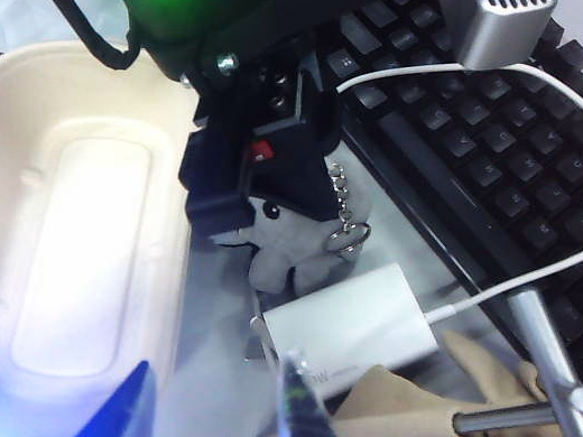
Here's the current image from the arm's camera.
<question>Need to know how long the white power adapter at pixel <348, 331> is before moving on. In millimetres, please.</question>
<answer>56 millimetres</answer>
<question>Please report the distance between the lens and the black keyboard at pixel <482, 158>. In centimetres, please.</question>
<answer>26.3 centimetres</answer>
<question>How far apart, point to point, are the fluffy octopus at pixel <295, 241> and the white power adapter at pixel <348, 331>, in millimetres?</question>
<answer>45 millimetres</answer>
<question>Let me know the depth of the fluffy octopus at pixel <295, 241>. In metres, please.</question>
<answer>0.235 metres</answer>
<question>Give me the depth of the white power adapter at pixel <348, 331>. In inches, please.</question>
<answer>8.8 inches</answer>
